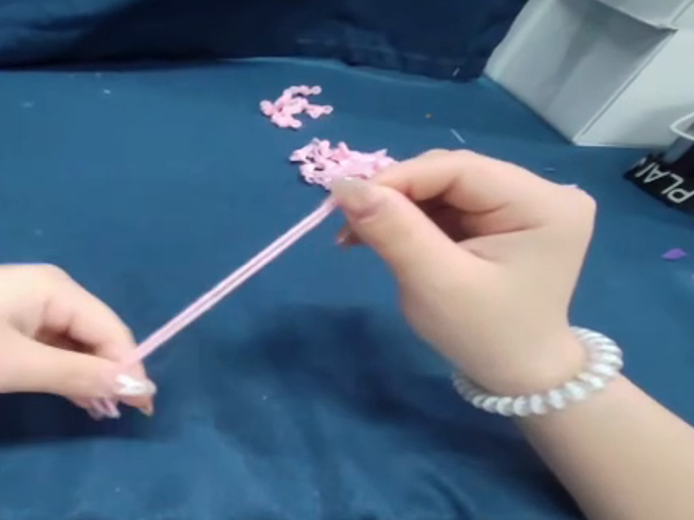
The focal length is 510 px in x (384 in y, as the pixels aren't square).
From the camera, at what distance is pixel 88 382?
156 mm

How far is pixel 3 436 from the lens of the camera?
0.604 ft

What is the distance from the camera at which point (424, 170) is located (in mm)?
187

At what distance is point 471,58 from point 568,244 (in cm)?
62.6

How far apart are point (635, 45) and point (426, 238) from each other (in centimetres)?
51.5

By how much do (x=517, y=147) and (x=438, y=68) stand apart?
0.625ft

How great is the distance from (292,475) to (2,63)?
630 mm

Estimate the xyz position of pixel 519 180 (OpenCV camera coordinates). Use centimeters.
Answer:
(4.7, -2.9, 18.9)

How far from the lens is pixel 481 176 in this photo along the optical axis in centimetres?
18.6

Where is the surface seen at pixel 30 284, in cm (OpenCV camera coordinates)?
(-10.3, 0.9, 15.0)

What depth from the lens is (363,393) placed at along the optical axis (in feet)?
0.92

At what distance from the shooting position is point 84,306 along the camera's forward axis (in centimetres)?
16.6

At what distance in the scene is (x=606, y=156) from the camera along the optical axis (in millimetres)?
646

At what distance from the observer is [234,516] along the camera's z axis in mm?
198

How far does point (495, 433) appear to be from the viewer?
0.29 m

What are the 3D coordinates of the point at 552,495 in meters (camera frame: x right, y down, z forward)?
(0.095, 0.152, 0.269)

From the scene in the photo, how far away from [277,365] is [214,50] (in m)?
0.57
